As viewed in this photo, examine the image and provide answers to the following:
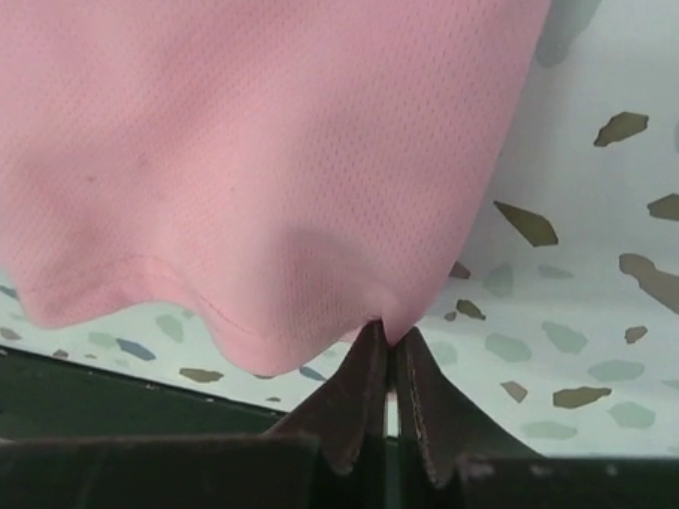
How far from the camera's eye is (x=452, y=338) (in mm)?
172

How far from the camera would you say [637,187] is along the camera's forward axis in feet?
0.374

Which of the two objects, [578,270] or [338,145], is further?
[578,270]

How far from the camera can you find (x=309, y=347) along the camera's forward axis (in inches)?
6.04

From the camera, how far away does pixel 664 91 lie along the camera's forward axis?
0.097 m

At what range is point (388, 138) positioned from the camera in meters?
0.109

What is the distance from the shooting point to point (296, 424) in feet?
0.282

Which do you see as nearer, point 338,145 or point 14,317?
point 338,145

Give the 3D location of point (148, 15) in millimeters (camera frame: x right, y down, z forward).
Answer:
(-34, -43, 109)

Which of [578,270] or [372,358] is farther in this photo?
[578,270]

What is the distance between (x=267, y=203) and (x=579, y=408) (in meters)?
0.126

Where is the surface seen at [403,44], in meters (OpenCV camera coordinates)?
(0.011, -0.035, 0.098)

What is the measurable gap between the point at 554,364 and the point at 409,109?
0.333 feet

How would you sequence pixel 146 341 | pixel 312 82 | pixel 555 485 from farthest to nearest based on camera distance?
pixel 146 341 → pixel 312 82 → pixel 555 485

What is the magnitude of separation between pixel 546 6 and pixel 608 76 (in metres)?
0.018

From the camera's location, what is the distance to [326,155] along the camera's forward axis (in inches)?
4.52

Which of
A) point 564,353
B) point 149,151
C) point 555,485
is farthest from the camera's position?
point 564,353

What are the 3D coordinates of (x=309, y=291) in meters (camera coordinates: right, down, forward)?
(-0.007, 0.009, 0.139)

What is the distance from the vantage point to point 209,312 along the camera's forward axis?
0.157 meters

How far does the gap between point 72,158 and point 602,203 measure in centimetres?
11.4

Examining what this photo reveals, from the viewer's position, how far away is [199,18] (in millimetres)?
108

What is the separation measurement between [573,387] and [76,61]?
0.515ft

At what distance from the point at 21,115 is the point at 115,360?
0.139 m
